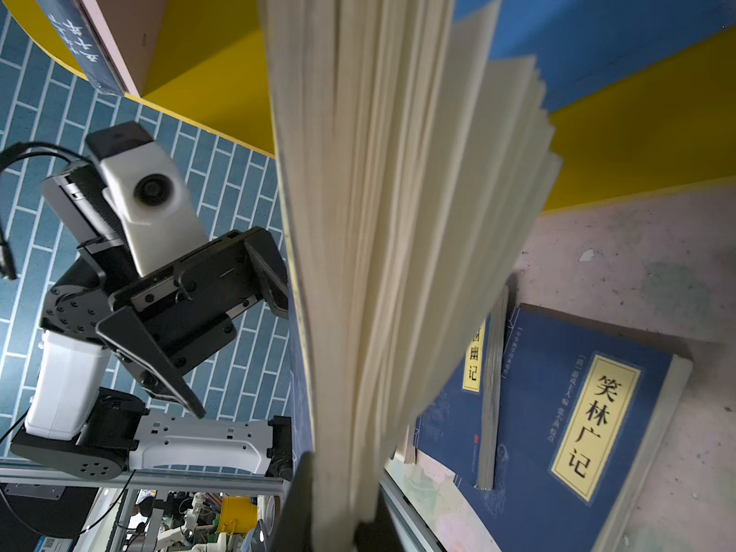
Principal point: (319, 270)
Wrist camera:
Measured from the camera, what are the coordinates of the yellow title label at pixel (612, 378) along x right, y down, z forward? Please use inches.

[7.9, 2.3, 8.7]

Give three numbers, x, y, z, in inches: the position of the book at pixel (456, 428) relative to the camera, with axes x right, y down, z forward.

[5.3, 5.5, 13.1]

